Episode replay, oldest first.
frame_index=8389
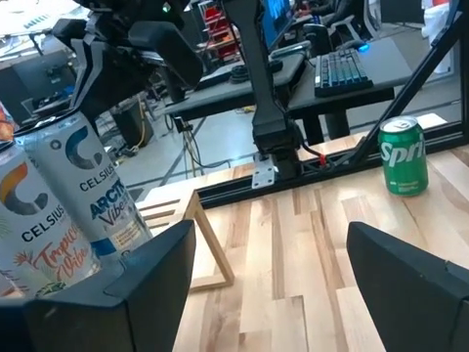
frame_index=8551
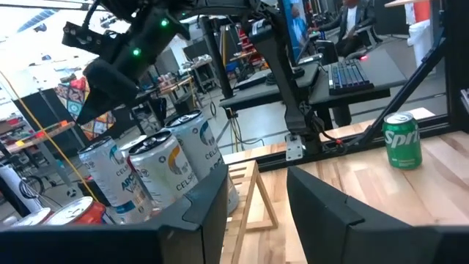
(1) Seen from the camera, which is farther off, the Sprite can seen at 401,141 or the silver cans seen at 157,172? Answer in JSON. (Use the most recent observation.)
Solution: {"answer": "Sprite can"}
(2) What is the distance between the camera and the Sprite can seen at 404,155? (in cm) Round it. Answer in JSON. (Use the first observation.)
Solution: {"answer_cm": 49}
